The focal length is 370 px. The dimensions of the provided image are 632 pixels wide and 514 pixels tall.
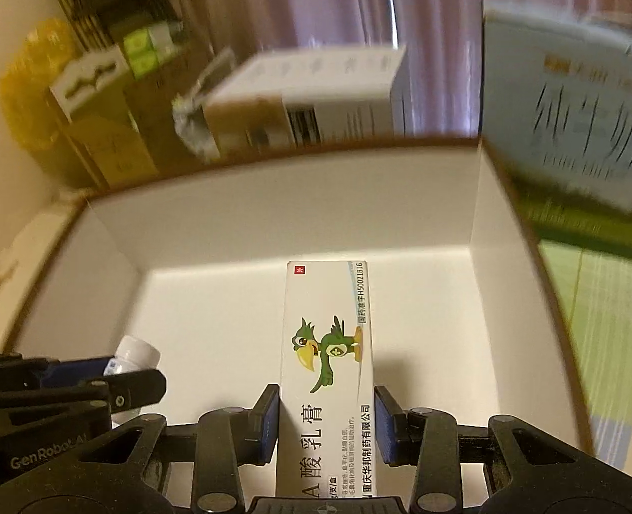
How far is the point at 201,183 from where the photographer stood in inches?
11.34

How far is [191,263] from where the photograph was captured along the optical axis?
360 millimetres

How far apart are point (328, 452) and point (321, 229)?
0.22 meters

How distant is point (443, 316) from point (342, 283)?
0.514 feet

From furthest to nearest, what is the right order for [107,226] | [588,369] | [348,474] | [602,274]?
[107,226] → [602,274] → [588,369] → [348,474]

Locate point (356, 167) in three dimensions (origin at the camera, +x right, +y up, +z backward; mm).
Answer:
(29, 66, -267)

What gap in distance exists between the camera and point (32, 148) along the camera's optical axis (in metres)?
1.08

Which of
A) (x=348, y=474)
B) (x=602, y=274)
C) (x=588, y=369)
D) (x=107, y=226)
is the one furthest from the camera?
(x=107, y=226)

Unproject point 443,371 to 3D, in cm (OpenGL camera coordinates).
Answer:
(9.1, -8.0, -24.9)

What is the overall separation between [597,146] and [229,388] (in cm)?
34.2

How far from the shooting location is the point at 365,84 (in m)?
0.29

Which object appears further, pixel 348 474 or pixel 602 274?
pixel 602 274

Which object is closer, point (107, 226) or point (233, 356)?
point (233, 356)

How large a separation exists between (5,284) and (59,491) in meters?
1.41

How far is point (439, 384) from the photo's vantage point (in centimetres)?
24.2

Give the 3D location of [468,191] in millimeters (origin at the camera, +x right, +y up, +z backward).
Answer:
(116, 53, -270)

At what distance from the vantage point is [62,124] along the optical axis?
0.99 metres

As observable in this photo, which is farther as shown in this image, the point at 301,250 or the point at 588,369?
the point at 301,250

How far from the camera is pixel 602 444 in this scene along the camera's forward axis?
180 millimetres

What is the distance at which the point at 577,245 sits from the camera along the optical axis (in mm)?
291

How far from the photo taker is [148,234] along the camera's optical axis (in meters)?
0.33

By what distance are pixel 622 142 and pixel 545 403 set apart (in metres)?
0.21

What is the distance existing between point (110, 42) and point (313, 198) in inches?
59.55
